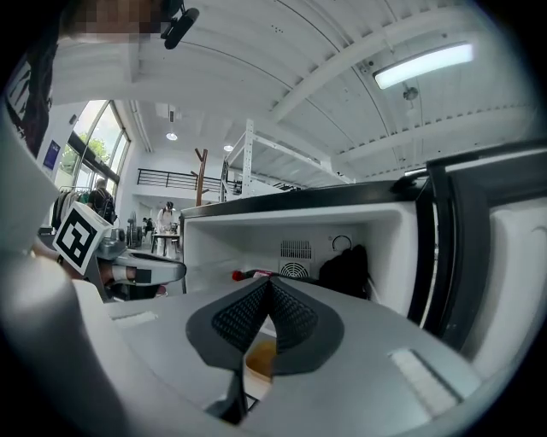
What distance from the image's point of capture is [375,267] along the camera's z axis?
0.163 meters

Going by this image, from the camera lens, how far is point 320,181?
1.685 meters

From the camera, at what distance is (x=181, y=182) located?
528.8 centimetres

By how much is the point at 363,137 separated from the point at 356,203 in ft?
9.523

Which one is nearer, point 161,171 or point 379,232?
point 379,232

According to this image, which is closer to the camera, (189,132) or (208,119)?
(208,119)

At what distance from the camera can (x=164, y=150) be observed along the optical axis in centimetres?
460.7

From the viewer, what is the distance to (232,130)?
383.4 cm

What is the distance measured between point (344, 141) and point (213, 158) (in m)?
5.641

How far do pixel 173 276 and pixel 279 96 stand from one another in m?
2.053

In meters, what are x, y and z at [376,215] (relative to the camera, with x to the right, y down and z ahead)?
(0.111, 0.001, 0.115)

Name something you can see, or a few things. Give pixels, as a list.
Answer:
- container (261,355)

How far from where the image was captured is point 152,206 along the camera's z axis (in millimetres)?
4951

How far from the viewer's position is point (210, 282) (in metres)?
0.295

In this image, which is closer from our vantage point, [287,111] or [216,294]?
[216,294]

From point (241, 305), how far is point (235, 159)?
4.114 ft

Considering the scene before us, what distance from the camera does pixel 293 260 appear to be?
0.341 m

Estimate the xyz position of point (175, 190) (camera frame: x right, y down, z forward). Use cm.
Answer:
(-447.1, -111.7, 513.3)
